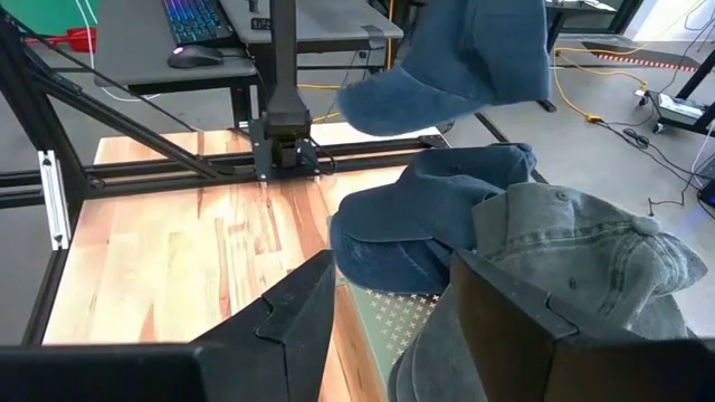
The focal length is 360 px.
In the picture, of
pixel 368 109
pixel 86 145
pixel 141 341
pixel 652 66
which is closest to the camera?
pixel 368 109

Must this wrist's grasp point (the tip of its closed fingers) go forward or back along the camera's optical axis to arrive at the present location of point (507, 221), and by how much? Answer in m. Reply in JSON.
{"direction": "forward", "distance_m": 0.180}

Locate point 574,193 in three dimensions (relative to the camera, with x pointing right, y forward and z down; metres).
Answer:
(0.169, 0.289, -0.006)

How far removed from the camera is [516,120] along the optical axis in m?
2.75

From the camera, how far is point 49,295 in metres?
0.50

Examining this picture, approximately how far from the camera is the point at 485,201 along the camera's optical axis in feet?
1.05

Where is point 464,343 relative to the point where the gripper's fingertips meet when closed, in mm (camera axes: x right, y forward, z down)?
(68, 173, 93)

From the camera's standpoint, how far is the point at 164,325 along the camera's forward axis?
49.4cm

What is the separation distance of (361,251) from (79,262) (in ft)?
1.48

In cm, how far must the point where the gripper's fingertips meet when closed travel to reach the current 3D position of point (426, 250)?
27.7

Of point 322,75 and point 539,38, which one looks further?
point 322,75

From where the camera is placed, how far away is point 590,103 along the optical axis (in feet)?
10.22

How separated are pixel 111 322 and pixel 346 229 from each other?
355 millimetres

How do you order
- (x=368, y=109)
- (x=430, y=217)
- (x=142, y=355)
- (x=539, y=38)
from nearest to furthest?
(x=142, y=355) → (x=539, y=38) → (x=368, y=109) → (x=430, y=217)

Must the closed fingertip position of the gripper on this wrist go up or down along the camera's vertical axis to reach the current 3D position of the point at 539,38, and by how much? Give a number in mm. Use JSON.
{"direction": "up", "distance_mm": 137}

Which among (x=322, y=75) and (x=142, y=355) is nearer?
(x=142, y=355)

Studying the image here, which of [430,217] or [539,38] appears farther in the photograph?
[430,217]

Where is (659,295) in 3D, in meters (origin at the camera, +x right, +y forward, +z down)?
(0.201, 0.244, 0.064)

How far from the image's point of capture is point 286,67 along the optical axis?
23.21 inches

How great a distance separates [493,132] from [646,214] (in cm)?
104.5

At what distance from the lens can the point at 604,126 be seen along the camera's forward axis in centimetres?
284.3

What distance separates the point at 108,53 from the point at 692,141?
146.82 inches

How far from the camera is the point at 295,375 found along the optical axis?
64 mm

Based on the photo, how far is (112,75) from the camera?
2.705ft

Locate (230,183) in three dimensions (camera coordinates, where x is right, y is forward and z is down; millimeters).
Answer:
(-260, 708, -34)

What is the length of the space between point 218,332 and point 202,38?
1.07 meters

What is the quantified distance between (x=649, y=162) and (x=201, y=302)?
10.076ft
